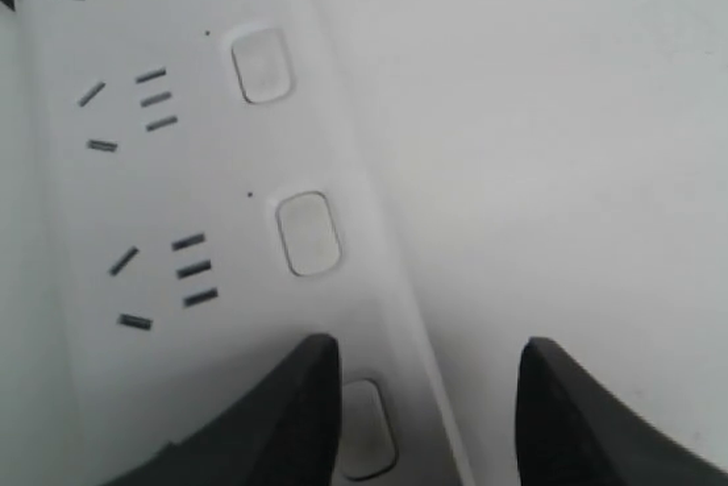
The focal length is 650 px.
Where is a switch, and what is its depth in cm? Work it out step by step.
Location: (366, 430)
Endpoints: (367, 379), (367, 478)
Apparent size = 478 - 379 = 99 px
Actual size ≈ 1.7 cm
Depth = focal length * actual size / apparent size = 650 * 1.7 / 99 = 11.2 cm
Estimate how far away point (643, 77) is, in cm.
15.2
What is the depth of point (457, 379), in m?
0.141
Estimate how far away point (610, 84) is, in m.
0.153
